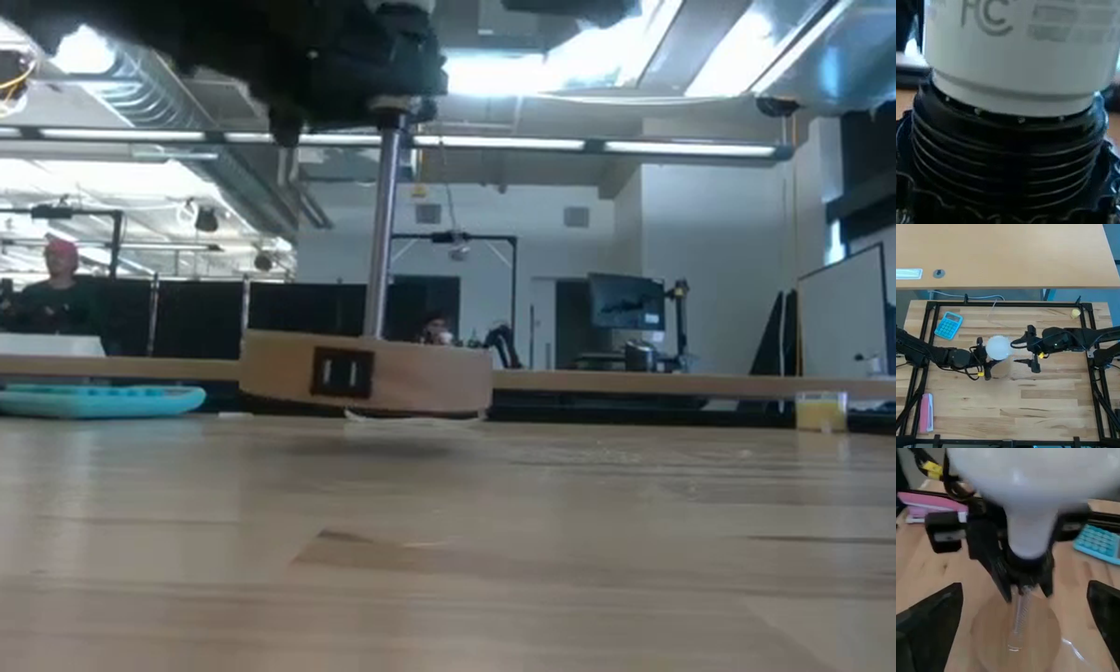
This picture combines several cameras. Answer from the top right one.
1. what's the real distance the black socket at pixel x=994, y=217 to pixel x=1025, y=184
8 millimetres.
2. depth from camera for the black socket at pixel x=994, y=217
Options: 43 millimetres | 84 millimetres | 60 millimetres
60 millimetres
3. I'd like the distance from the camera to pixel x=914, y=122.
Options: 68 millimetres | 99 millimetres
68 millimetres
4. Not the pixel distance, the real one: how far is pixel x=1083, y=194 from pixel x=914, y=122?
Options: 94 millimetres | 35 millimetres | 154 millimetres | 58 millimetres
35 millimetres
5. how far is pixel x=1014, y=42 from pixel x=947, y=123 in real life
18 millimetres.
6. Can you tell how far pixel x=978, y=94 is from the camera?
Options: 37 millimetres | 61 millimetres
61 millimetres
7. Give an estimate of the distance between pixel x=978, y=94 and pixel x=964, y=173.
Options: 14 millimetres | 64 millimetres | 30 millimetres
14 millimetres
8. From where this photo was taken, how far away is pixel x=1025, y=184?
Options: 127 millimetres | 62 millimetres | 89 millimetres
62 millimetres
